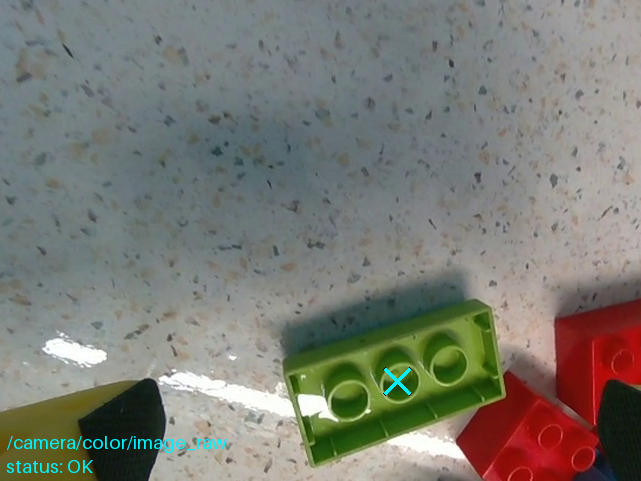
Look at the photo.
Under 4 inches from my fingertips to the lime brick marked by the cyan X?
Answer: Yes.
